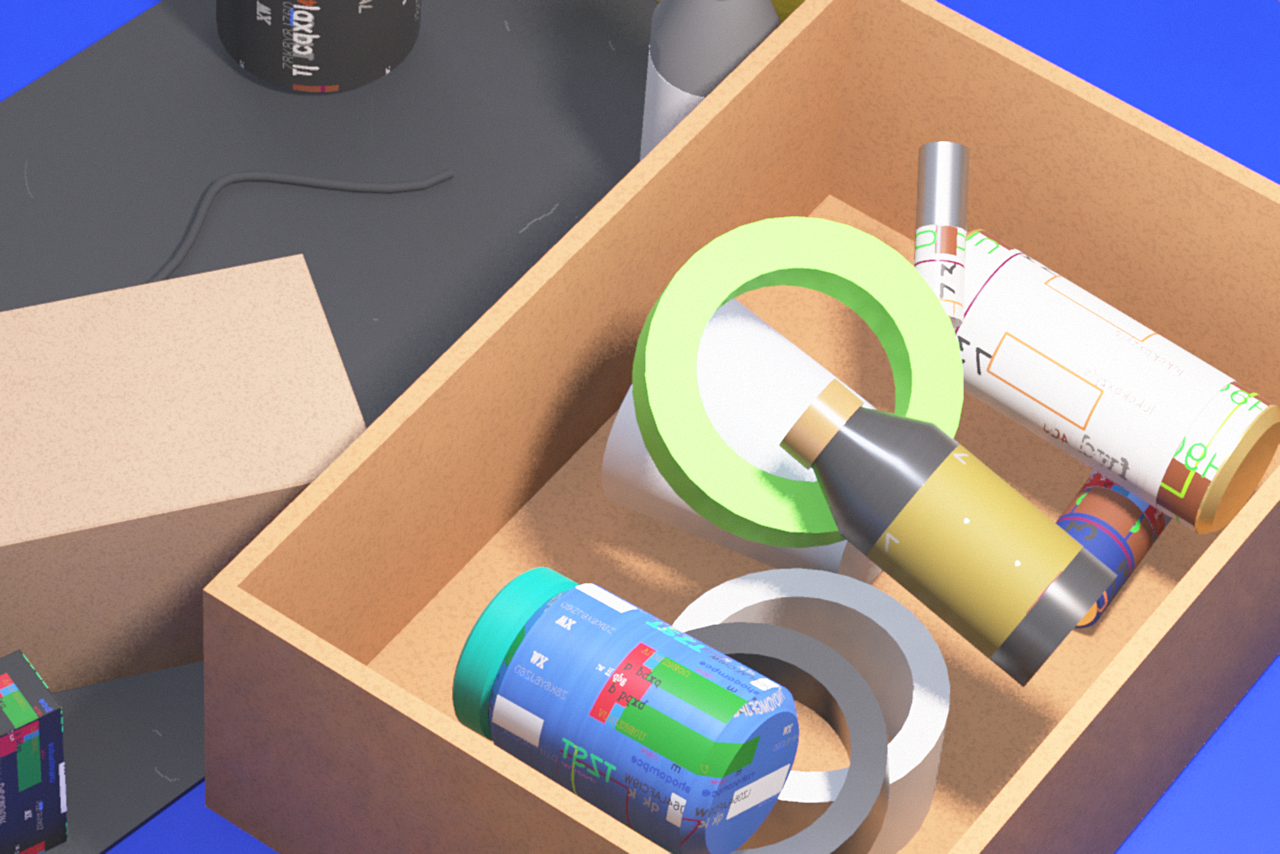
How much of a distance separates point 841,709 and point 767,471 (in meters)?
0.114

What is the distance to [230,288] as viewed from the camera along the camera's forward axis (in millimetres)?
1826

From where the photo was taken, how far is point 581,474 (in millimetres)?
1891

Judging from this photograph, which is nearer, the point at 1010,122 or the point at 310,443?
the point at 310,443

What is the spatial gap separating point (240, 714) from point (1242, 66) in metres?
0.548

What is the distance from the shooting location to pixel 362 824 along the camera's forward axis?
1729 mm

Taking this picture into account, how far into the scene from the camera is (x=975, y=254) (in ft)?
6.071

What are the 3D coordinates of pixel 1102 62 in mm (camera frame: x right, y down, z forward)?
(183, -144, 2052)

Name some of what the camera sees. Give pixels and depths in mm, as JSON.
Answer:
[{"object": "jar", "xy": [627, 712], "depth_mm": 1661}]

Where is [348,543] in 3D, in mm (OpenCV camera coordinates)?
(-99, 40, 1760)

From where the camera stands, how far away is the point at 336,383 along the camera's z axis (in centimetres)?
180.0

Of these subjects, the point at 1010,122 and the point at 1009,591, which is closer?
the point at 1009,591

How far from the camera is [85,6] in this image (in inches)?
80.30

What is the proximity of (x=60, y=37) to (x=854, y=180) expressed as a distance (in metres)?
0.319

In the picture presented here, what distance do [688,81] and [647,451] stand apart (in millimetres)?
159

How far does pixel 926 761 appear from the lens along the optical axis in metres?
1.761

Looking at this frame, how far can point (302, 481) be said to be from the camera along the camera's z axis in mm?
1771
